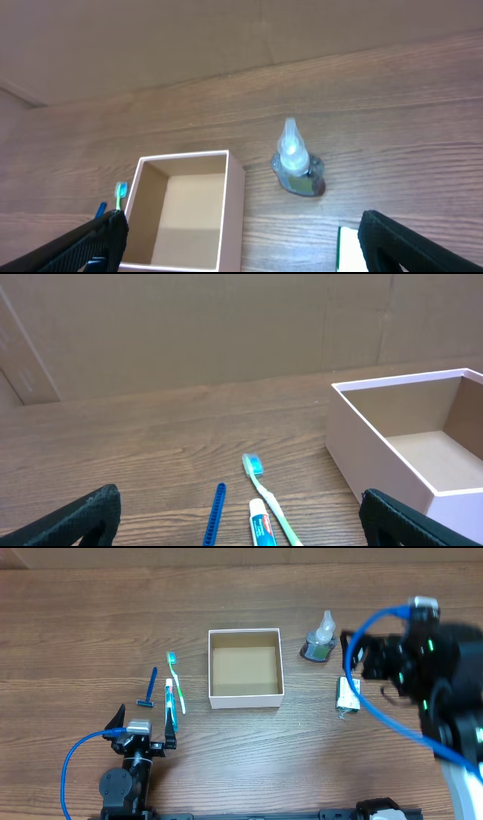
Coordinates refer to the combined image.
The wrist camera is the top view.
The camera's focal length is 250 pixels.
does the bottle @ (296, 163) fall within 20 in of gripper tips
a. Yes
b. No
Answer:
a
